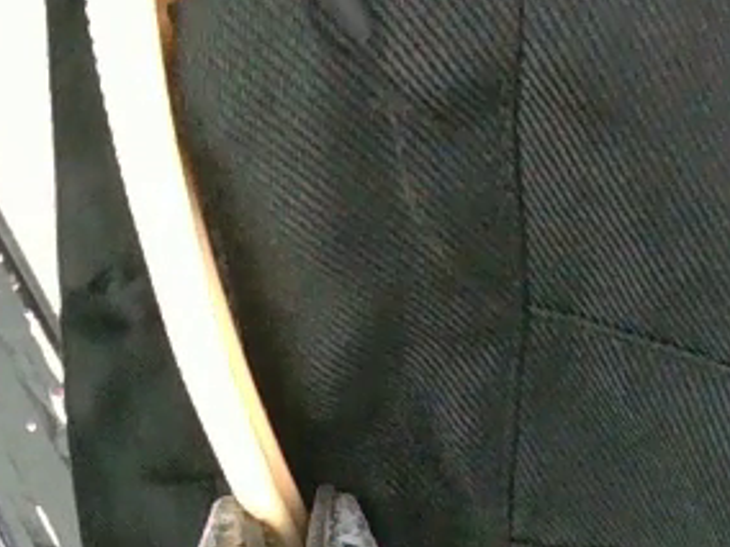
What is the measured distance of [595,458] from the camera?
0.472ft

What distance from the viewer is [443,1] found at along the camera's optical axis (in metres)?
0.124

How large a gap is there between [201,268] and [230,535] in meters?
0.030

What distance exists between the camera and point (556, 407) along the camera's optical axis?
141mm

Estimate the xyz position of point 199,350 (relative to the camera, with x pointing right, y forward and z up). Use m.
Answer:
(-0.019, 0.124, -0.009)

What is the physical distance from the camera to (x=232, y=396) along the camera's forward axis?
126 mm

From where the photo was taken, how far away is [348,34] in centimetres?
12.5

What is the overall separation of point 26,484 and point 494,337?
36.7 cm

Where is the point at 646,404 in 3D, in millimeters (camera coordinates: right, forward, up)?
(36, 142, -17)

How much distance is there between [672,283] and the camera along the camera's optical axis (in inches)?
5.42

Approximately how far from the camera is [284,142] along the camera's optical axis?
12.8cm

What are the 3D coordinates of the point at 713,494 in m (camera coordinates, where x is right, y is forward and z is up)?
(0.045, 0.145, -0.029)

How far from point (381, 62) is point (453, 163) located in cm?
1.4

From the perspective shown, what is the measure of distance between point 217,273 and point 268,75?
0.076 ft

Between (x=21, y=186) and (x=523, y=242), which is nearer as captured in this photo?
(x=523, y=242)

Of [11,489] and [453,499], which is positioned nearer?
[453,499]

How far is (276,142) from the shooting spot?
0.128 m

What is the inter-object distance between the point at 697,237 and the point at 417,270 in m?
0.034

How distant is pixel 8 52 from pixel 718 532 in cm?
40.5

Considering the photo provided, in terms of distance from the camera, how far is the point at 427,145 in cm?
12.9
